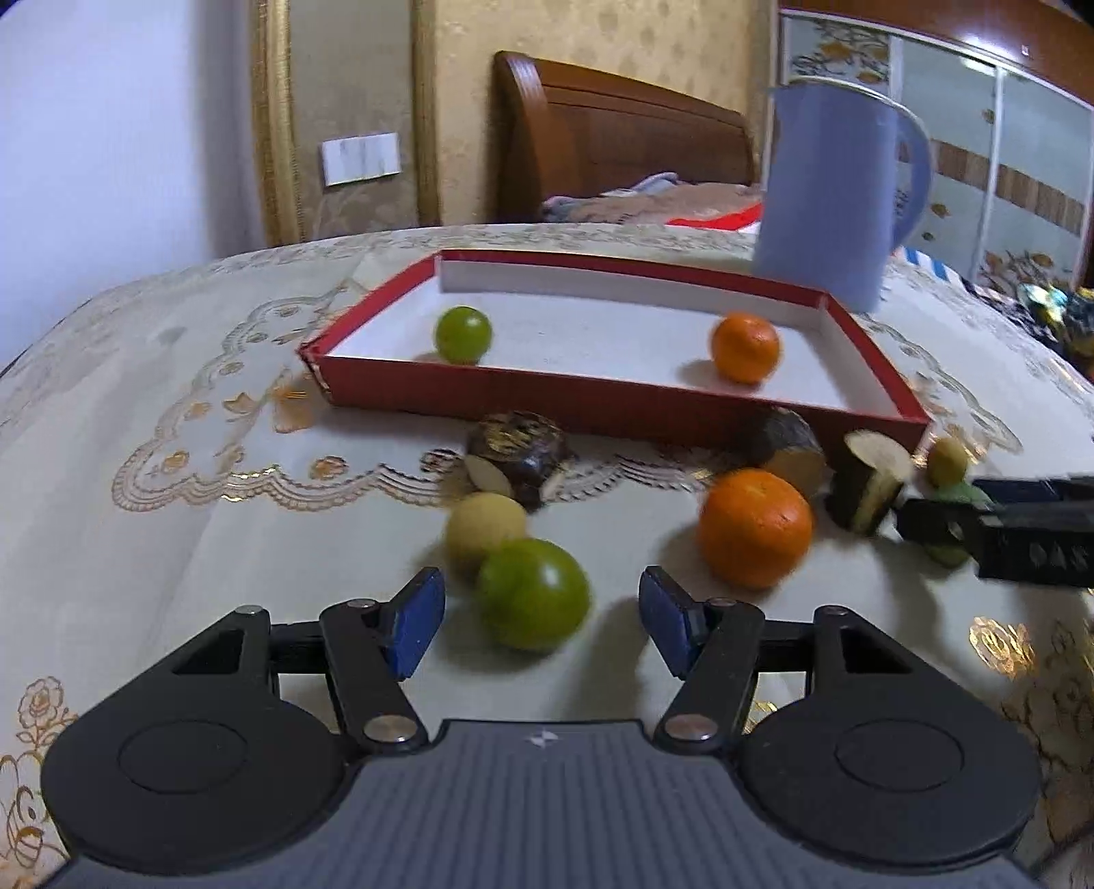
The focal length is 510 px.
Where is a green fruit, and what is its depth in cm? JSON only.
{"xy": [533, 587], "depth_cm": 13.9}
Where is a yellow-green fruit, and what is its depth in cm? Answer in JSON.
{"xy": [484, 523], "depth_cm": 16.5}
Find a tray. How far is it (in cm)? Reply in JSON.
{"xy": [598, 347], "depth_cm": 31.8}
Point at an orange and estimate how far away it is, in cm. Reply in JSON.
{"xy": [753, 520], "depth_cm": 15.7}
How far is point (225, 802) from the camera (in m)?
0.040
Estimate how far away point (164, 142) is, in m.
0.577
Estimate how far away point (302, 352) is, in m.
0.238
